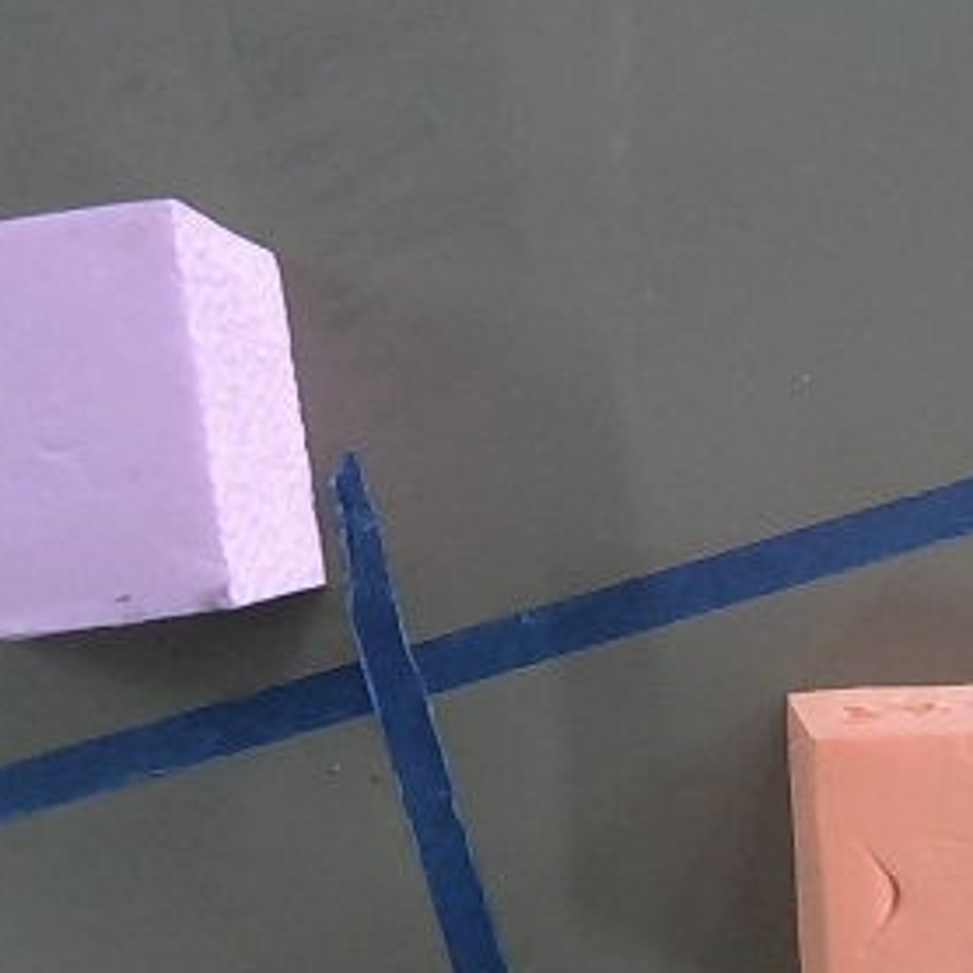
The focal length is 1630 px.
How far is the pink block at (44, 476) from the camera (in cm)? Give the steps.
True span ≈ 5.9 cm
Endpoints: (6, 220), (67, 629)
Apparent span = sqrt((67 - 6)^2 + (629 - 220)^2) = 414 px
Depth = focal length * true span / apparent span = 1630 * 5.9 / 414 = 23.2 cm
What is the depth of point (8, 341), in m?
0.231
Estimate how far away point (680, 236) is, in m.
0.290
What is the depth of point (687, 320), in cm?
29.0
